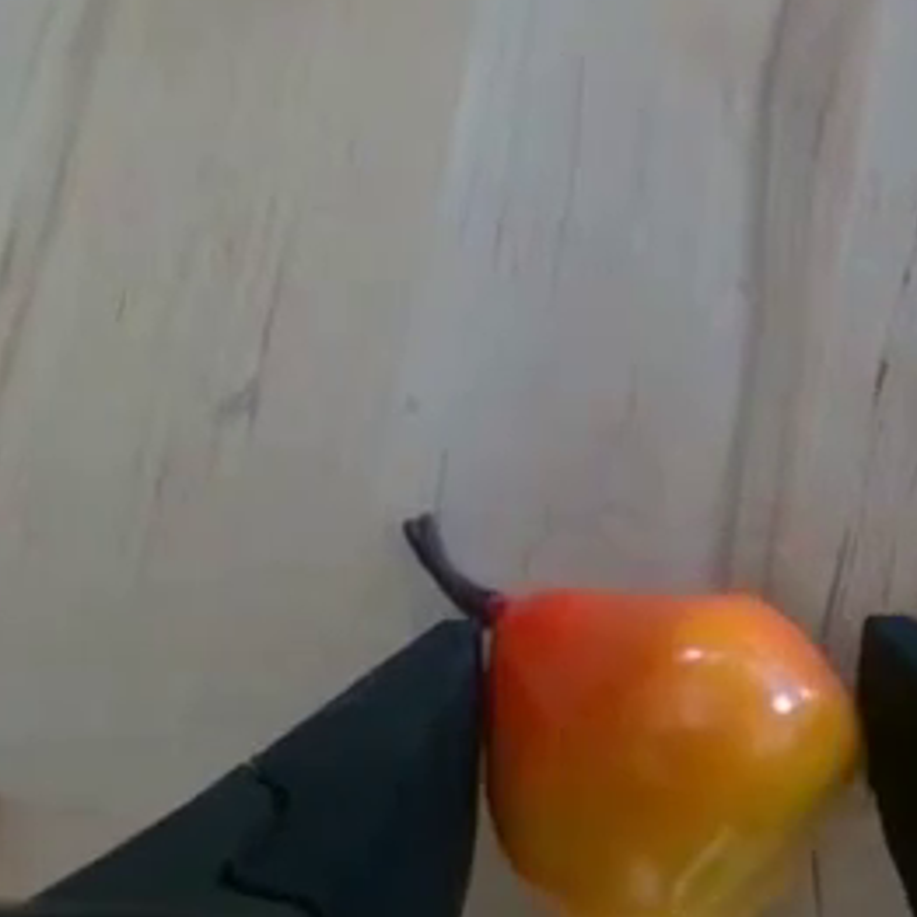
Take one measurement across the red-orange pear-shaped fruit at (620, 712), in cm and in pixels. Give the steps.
Real span ≈ 2.9 cm
Edge pixels: (488, 753), (816, 653)
Span in pixels = √((816 - 488)² + (753 - 653)²) = 343 px
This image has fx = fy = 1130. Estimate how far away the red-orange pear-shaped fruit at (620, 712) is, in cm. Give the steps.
Depth = focal length · real span / span in pixels = 1130 · 2.9 / 343 = 9.6 cm
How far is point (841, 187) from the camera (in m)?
0.121
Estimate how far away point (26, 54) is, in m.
0.134
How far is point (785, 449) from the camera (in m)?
0.117
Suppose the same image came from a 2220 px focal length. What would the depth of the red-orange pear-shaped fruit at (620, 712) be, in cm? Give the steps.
Depth = focal length · real span / span in pixels = 2220 · 2.9 / 343 = 18.8 cm
